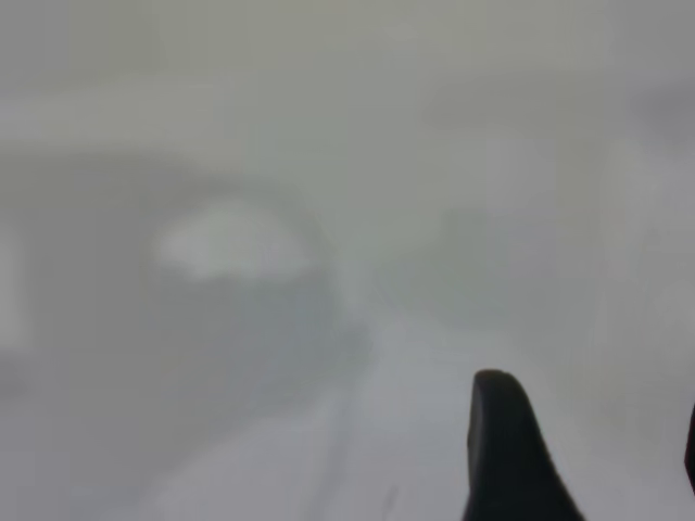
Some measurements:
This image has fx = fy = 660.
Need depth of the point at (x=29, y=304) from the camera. It's 23.2 cm away.
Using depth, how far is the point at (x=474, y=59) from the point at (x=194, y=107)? approx 12.3 cm
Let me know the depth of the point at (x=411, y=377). I'd say 28.8 cm.
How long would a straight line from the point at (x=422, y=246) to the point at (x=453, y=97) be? I get 6.6 cm.
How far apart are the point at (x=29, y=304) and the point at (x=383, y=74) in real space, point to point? It comes to 16.1 cm.
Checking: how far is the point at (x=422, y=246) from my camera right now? Around 28.6 cm.
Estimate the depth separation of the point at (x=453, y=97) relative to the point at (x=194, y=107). Around 3.9 cm deeper.
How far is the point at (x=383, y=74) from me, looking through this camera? It's 27.5 cm away.
